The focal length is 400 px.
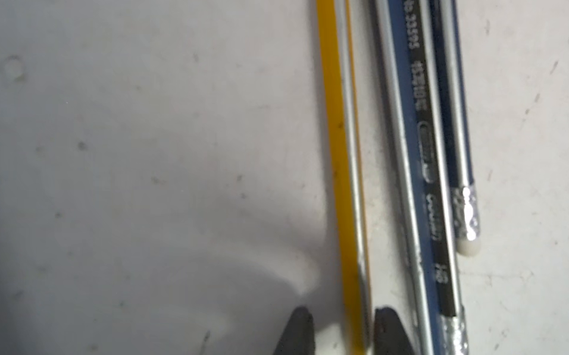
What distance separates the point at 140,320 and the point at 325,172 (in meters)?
0.048

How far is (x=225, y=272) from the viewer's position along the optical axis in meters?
0.098

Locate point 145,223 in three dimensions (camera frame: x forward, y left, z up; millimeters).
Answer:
(90, 27, -8)

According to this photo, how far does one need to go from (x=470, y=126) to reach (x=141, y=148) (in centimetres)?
7.9

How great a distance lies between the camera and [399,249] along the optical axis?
10.8 centimetres

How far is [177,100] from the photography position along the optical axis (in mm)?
83

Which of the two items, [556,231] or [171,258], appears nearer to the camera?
[171,258]

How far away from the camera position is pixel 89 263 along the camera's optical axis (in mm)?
90

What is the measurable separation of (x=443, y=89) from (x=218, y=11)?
5.3 cm

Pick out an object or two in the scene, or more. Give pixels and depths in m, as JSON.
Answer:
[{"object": "yellow pencil", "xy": [332, 90], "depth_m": 0.089}]

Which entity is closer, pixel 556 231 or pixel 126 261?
pixel 126 261

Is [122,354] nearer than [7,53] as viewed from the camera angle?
No

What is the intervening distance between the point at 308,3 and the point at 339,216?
4.8 centimetres

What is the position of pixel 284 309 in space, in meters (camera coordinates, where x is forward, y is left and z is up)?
(0.105, -0.001, -0.029)

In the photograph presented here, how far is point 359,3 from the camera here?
8.4 centimetres

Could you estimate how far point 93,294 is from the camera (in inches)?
3.64

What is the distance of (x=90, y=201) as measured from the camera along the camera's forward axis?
86mm

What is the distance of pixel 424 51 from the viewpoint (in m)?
0.085
